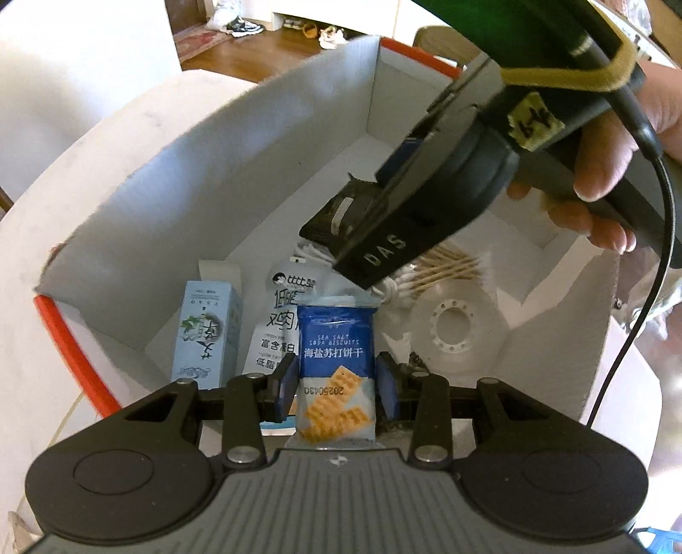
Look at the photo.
camera to point (269, 381) distance pls
(in inches) 4.0
What's the z-distance of the light blue carton seen at (208, 337) from the camera in inches? 6.6
The white disc seen at (452, 332) or the blue sea salt biscuit packet seen at (336, 340): which one is nearer the camera? blue sea salt biscuit packet
How far into the scene is point (186, 375), counting from the camera in inches? 6.2
Figure out whether point (144, 314) or point (284, 45) is nearer the camera. point (144, 314)
am i right that point (197, 231) is further from camera than point (256, 93)
(Y/N) Y
